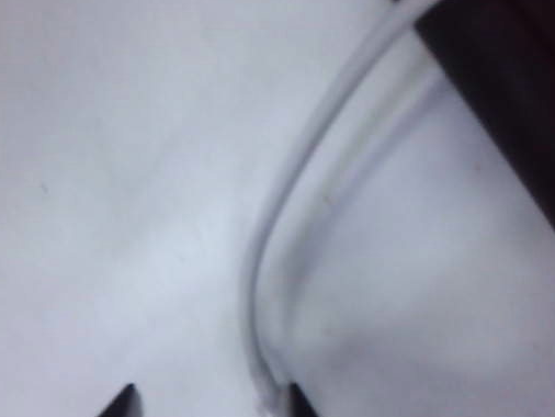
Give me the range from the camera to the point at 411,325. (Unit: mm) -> Its depth is about 118 mm.
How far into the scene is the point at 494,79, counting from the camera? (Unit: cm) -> Approximately 8.8 cm.
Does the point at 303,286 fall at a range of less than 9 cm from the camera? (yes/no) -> no
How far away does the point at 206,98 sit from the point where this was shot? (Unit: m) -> 0.121 m, roughly.
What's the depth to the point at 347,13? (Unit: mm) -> I'd say 108 mm.
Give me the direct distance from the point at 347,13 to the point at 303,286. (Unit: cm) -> roughly 6.4 cm
